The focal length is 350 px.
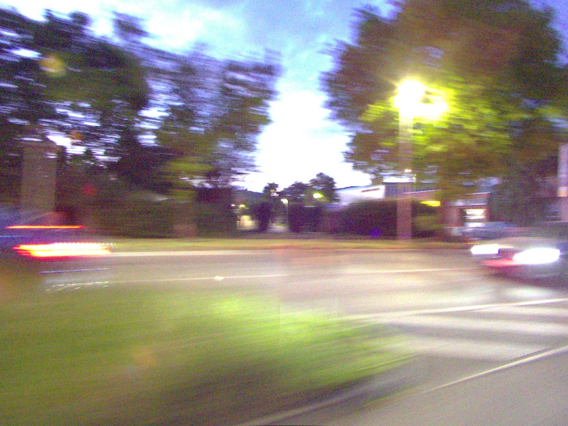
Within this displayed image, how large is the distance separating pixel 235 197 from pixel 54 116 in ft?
30.2

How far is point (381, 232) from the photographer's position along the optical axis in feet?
72.0

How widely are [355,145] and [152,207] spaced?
10155 millimetres

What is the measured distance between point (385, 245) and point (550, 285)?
6.05 meters

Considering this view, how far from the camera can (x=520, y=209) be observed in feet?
115

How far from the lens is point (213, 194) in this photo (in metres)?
21.9

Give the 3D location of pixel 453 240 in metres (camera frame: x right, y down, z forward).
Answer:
(7.70, 1.22, 15.76)

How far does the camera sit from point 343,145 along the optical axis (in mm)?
17080

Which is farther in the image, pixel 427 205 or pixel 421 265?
pixel 427 205

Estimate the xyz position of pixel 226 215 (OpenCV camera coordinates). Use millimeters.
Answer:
(-2900, 118, 17767)

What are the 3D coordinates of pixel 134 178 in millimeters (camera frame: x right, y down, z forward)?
(-7995, -1767, 18811)

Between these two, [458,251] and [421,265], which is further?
[458,251]

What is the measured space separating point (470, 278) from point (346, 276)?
287cm

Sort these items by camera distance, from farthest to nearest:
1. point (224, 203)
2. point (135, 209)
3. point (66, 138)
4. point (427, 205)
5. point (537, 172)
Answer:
point (537, 172), point (66, 138), point (427, 205), point (224, 203), point (135, 209)

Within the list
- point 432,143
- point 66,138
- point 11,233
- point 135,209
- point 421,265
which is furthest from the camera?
point 66,138

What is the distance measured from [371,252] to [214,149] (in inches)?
283

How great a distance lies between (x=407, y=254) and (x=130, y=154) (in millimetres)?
14921

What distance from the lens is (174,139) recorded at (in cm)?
1212

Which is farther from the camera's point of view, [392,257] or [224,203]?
[224,203]

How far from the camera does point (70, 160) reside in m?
21.4

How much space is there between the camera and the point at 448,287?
697cm

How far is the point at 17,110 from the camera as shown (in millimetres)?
15951

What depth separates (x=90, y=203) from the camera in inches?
644
